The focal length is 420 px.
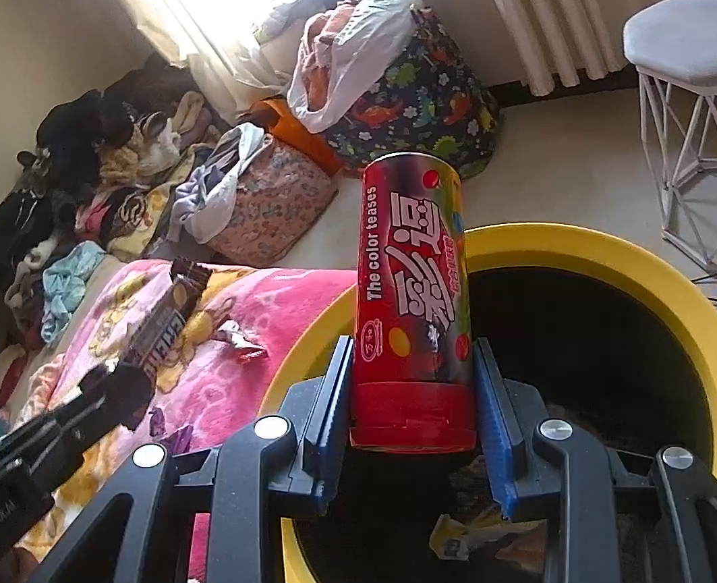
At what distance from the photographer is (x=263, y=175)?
1.467 metres

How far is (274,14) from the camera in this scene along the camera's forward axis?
1.432 metres

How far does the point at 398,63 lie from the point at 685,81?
0.756 m

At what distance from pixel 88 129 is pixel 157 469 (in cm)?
196.3

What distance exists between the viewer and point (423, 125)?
1.072 metres

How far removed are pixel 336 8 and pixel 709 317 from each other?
123.4 centimetres

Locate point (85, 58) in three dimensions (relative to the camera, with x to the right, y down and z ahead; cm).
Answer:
(-184.8, -140.3, 192.6)

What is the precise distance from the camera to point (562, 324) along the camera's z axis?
25.0cm

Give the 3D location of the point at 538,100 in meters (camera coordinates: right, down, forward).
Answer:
(0.607, -0.649, 1.211)

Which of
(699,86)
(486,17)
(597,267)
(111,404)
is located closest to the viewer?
(111,404)

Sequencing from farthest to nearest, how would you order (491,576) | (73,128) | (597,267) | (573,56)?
(73,128)
(573,56)
(491,576)
(597,267)

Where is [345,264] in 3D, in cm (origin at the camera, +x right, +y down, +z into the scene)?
(-4.3, -8.4, 132.3)

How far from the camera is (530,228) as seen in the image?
9.22 inches

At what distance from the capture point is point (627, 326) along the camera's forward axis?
0.666ft

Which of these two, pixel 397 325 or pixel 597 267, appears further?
pixel 597 267

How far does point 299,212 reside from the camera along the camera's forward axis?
5.095 ft

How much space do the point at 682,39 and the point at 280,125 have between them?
4.687 feet

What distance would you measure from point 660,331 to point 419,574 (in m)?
0.275

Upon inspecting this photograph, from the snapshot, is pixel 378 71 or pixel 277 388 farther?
pixel 378 71

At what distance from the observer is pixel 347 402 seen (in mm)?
105

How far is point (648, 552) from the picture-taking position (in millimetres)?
52

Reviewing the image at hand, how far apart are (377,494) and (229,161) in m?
1.437

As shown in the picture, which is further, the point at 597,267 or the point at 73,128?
the point at 73,128
